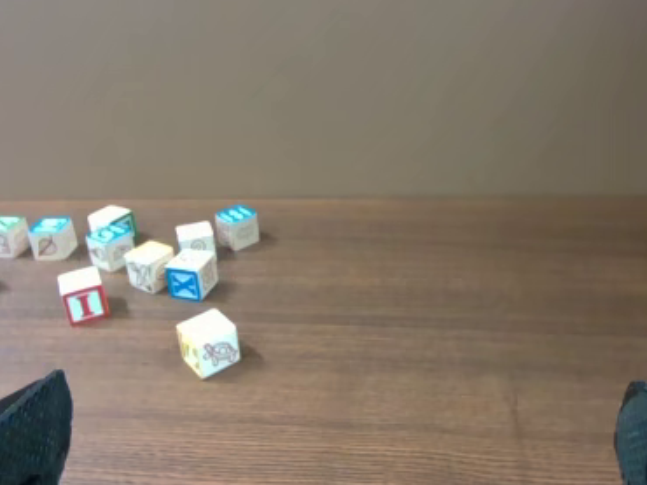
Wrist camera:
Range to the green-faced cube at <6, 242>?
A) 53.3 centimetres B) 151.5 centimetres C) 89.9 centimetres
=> A
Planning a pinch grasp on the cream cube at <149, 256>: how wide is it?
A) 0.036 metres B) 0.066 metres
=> A
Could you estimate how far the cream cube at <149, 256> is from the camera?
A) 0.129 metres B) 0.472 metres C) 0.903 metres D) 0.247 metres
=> B
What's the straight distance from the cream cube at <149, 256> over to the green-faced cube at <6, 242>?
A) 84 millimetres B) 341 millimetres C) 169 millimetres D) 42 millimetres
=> C
